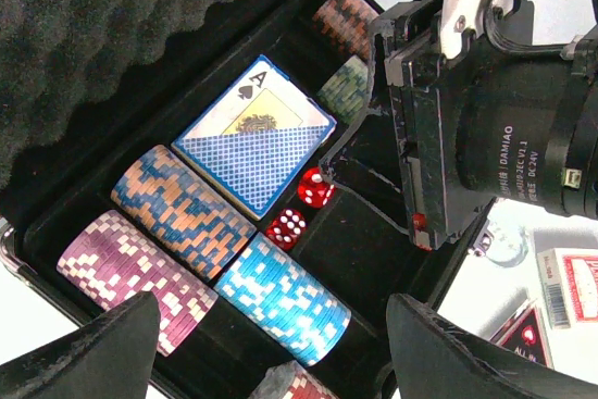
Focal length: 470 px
Q: Tell me how much farther the gripper must advance to line up with the case @ (358, 254). (in inches)
A: 4.4
Q: Relative to the gripper, how far over to the left or right is the red die @ (287, 227) in inches? Use signs: + is left.
A: -0.4
Q: hmm, the case @ (358, 254)... left of my hand or right?
A: right
